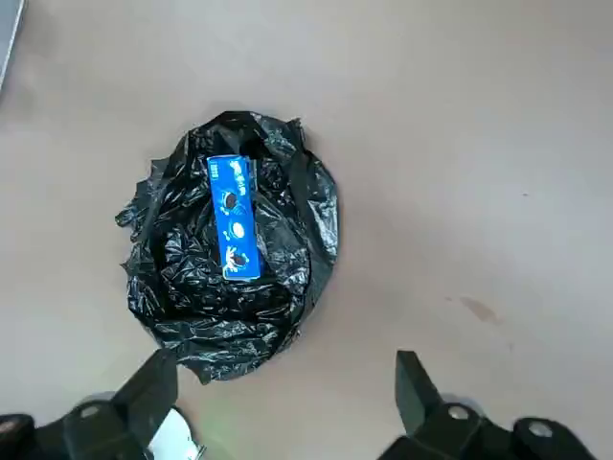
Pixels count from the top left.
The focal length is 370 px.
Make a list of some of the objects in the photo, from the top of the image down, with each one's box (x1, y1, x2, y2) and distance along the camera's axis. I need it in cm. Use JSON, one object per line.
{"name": "black plastic bag", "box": [116, 112, 338, 383], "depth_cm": 57.2}
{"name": "blue box", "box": [207, 155, 261, 281], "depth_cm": 49.4}

